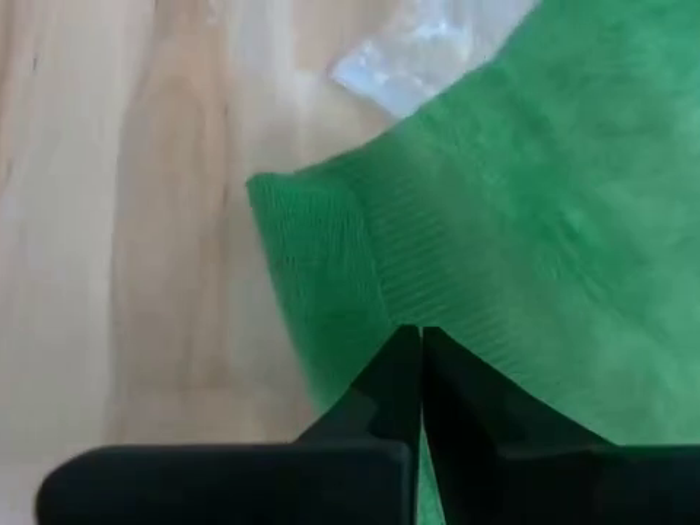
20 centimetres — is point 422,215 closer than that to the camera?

yep

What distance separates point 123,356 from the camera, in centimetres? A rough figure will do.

11 centimetres

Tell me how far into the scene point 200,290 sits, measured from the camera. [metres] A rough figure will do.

0.12 metres

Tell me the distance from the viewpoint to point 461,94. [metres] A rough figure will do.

0.14 metres

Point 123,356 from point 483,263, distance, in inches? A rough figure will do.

4 inches

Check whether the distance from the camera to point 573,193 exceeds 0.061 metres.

yep

